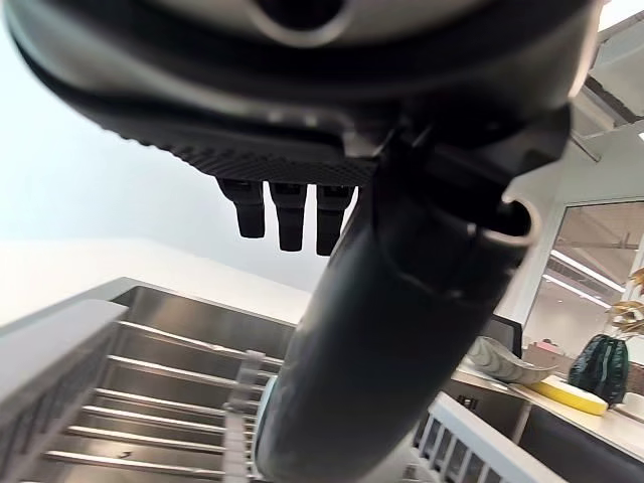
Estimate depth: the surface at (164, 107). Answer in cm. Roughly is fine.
5 cm
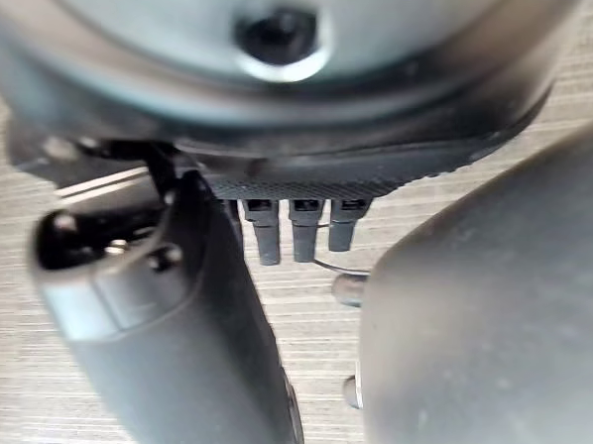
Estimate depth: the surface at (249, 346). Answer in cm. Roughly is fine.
7 cm
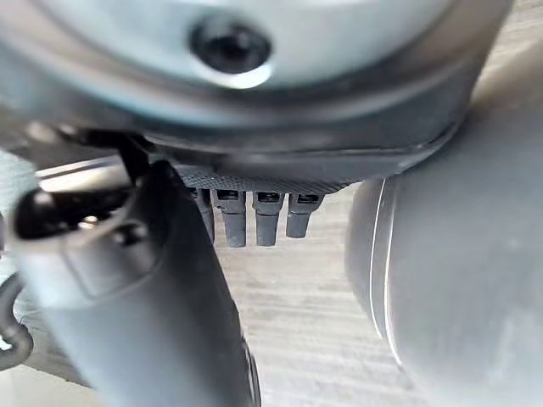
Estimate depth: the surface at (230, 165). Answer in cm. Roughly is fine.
7 cm
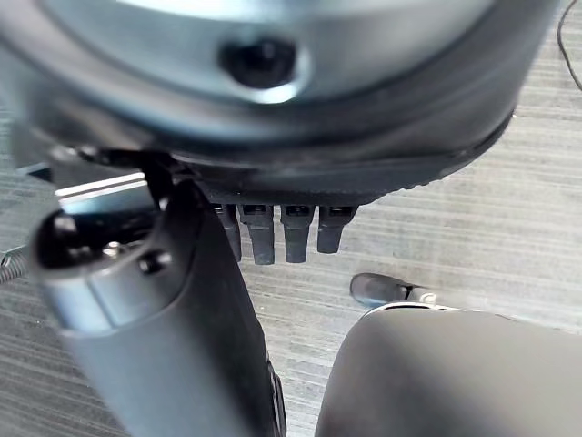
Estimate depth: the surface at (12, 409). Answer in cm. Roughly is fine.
73 cm
